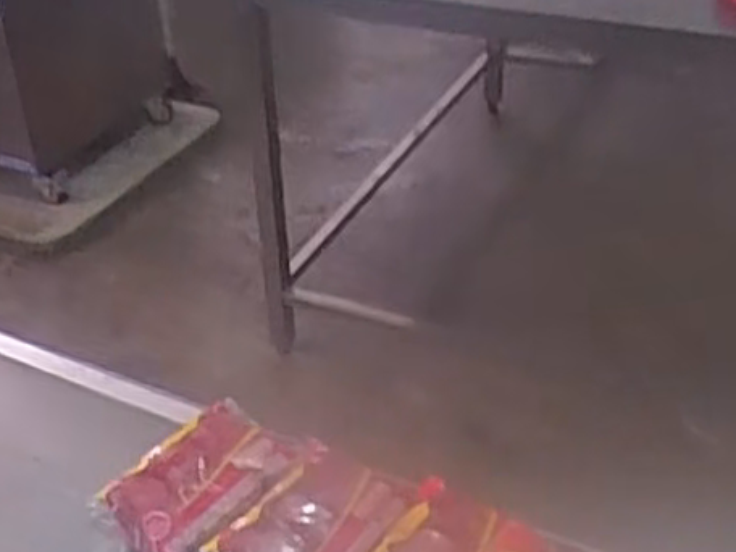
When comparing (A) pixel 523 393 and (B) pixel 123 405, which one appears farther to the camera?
(A) pixel 523 393

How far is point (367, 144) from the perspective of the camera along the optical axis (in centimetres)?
282.0

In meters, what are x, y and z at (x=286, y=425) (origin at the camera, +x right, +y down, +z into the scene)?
(-0.157, 0.287, 2.147)

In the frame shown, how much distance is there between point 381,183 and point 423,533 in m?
1.704

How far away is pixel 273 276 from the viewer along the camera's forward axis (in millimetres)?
1997

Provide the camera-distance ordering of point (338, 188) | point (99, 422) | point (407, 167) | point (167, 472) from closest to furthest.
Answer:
point (167, 472), point (99, 422), point (407, 167), point (338, 188)

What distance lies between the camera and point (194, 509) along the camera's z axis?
789 millimetres

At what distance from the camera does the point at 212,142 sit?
256.7cm

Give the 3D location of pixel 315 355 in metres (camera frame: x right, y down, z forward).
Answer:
(-0.096, 0.146, 2.044)

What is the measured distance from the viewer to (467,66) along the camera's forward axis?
2.751 meters

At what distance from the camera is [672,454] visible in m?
2.040

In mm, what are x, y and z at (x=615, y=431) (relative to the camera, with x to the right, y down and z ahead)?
(434, 275, 2020)

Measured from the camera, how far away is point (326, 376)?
2062 mm

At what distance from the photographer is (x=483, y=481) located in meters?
2.106

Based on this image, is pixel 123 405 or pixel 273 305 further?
pixel 273 305

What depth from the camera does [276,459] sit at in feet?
2.661

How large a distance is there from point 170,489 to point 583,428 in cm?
133.1

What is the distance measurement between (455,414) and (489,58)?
0.940 m

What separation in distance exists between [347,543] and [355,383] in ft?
4.173

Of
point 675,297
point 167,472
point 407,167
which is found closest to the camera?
point 167,472

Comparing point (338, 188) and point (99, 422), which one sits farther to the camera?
point (338, 188)

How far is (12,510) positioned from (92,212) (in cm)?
166.3

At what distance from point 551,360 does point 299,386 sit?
46.8cm
